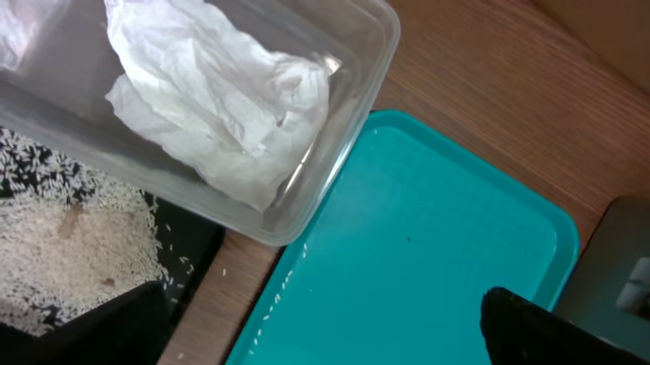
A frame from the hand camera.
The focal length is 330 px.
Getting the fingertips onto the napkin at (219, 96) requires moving 0.080 m left, 0.022 m up and 0.182 m forward.
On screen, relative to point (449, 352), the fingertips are higher.
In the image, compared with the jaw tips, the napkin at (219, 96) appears higher.
